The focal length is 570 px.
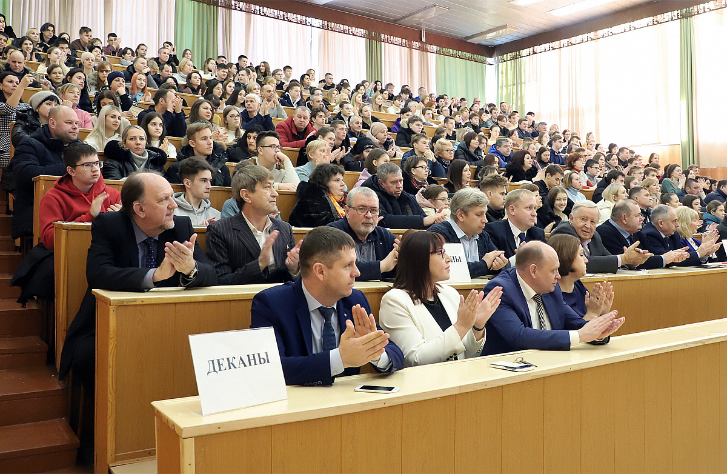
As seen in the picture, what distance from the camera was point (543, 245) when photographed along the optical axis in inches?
85.1

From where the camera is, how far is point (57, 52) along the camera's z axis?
6.53 metres

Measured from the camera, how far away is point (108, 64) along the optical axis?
620cm

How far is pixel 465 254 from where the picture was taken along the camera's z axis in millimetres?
3174

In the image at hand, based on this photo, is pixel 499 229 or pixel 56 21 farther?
pixel 56 21

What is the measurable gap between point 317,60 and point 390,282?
35.1ft

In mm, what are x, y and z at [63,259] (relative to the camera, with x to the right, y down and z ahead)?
(-1159, 86, 2188)

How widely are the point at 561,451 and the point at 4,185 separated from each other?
3.61 m

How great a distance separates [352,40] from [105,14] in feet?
16.9

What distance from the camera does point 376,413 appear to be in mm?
1308

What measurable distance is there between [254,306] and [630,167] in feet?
24.7

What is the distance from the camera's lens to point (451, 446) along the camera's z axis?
55.5 inches

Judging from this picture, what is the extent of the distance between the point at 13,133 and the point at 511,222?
3.26m

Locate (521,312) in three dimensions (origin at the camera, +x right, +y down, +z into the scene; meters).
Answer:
(0.59, 0.28, 2.11)

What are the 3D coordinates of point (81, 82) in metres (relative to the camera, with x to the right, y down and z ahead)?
(-2.66, -1.46, 5.34)

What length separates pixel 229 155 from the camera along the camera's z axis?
15.3ft

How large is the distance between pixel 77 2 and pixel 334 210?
28.9 ft

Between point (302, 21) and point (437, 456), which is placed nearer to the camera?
point (437, 456)

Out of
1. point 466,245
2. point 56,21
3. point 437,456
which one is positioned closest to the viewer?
point 437,456

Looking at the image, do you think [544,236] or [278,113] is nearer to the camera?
[544,236]

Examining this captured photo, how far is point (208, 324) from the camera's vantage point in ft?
6.37

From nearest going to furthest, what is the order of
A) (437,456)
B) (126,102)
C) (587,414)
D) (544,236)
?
(437,456), (587,414), (544,236), (126,102)

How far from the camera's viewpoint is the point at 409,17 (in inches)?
505
